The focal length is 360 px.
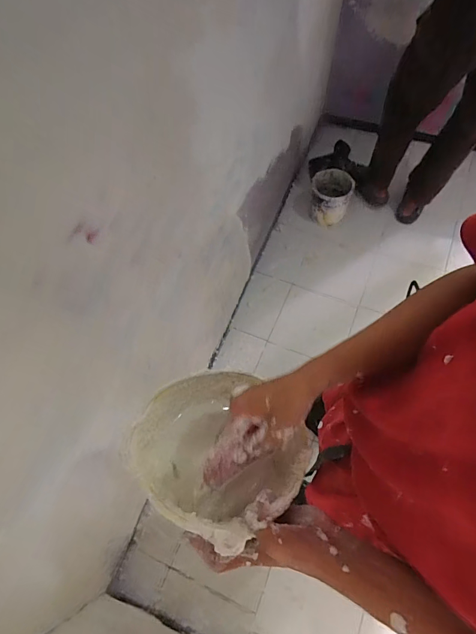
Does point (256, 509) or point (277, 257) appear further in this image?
point (277, 257)

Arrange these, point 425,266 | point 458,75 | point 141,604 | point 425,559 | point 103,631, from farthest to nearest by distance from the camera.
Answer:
point 425,266
point 458,75
point 141,604
point 103,631
point 425,559

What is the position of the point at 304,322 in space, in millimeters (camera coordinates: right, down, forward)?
(285, 22, 1518)

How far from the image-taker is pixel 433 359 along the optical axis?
0.32m

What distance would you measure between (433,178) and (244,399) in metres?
1.63

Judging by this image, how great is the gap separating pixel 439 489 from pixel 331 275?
54.41 inches

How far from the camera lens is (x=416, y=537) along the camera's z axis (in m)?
0.30

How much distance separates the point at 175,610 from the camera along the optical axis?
3.616 feet

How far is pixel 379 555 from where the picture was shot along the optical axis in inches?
13.44

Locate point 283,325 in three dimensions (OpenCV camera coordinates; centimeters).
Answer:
(19.6, 3.7, 151.7)

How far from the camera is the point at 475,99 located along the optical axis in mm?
1183

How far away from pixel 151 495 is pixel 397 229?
1714 mm

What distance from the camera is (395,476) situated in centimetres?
32.8

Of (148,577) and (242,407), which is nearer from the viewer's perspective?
(242,407)

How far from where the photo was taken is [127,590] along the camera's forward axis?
3.677ft

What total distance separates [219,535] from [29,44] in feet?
4.25

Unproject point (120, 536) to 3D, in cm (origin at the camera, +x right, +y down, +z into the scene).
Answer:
(-34.3, 63.9, 103.7)

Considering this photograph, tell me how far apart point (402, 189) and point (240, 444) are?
1648 millimetres

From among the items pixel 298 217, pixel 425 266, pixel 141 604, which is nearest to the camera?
pixel 141 604

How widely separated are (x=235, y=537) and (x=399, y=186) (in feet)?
5.59

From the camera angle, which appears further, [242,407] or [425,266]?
[425,266]

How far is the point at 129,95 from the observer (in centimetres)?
100.6

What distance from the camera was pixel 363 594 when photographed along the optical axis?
12.55 inches
